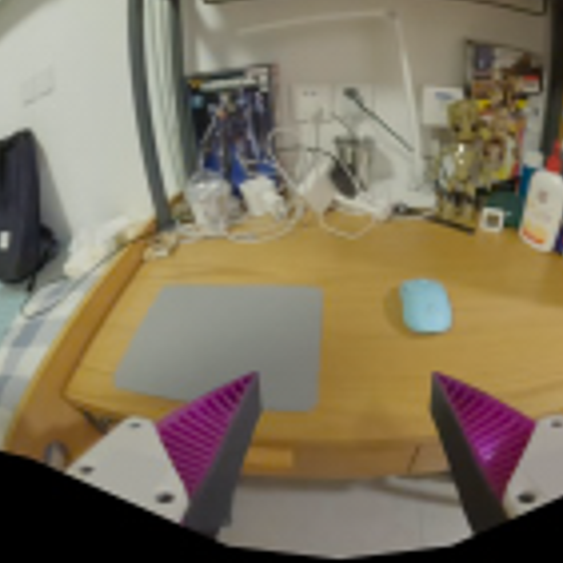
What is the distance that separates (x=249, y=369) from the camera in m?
0.409

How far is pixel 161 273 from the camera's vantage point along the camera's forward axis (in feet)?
1.961

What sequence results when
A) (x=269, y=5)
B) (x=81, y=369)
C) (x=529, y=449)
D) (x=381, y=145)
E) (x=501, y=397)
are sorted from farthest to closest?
(x=381, y=145) → (x=269, y=5) → (x=81, y=369) → (x=501, y=397) → (x=529, y=449)

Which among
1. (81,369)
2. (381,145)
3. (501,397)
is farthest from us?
(381,145)

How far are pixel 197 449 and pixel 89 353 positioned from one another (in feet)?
1.441

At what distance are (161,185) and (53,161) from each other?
60.4 cm

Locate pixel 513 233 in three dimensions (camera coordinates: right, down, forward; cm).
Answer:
(44.5, -8.5, 56.6)

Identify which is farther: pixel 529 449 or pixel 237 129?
pixel 237 129

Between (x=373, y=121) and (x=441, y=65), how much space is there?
0.206 m

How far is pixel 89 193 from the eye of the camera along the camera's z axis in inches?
37.63

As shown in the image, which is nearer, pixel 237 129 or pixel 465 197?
pixel 465 197

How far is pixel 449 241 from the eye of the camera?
57.3 centimetres

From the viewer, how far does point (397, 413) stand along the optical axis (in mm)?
333

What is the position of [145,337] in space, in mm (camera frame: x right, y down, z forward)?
(-196, 82, 470)

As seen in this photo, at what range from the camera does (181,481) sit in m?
0.082

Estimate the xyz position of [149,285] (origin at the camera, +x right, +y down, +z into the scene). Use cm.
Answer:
(-22.9, 1.1, 57.4)

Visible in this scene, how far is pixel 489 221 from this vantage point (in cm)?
58.0

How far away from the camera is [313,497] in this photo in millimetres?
910

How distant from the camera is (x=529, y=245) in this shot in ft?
1.722

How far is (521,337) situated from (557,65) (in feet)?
2.109

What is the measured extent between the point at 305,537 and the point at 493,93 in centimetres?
123.2

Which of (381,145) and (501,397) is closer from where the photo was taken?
(501,397)

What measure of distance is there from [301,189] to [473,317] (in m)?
0.398
